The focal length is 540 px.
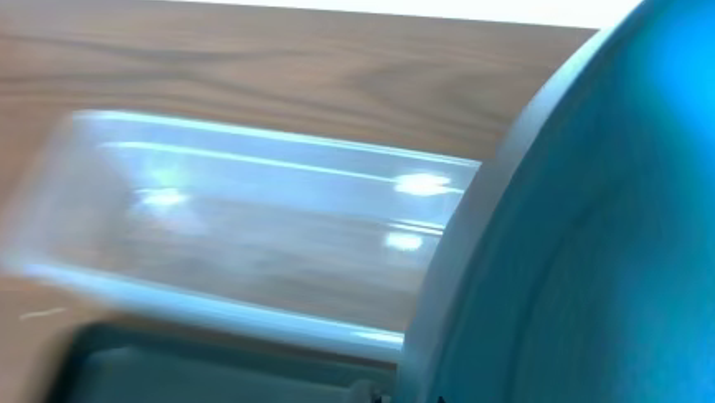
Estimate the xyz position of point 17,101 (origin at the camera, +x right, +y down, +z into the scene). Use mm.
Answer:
(-345, -101, 570)

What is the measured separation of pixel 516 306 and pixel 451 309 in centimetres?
4.2

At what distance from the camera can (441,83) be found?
0.524 meters

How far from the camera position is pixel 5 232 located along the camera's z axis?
1.617ft

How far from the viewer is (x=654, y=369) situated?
0.121m

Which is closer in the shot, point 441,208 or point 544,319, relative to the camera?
point 544,319

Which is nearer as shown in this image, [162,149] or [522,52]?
[162,149]

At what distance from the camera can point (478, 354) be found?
0.328ft

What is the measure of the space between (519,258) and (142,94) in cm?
52.8

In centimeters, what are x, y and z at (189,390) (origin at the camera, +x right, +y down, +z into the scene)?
(-12.3, 14.0, 39.9)

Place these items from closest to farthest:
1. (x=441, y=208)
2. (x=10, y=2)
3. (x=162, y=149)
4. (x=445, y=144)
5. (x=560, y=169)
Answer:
(x=560, y=169) < (x=441, y=208) < (x=162, y=149) < (x=445, y=144) < (x=10, y=2)

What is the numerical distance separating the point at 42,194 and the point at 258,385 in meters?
0.205

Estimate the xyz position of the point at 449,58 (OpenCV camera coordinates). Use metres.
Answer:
(0.094, -0.143, 0.539)

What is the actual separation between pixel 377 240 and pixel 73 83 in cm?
36.9

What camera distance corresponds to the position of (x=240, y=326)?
0.380 meters

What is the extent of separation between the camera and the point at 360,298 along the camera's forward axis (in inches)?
16.61

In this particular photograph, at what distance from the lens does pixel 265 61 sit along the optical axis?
0.563 meters

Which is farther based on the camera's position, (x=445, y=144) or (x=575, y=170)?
(x=445, y=144)

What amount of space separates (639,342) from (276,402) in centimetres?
31.7

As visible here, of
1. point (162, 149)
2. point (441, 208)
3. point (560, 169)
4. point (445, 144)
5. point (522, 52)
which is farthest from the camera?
point (522, 52)

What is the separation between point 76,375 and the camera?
0.412 m

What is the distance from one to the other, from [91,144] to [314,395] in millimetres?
258

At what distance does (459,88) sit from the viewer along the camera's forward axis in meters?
0.519
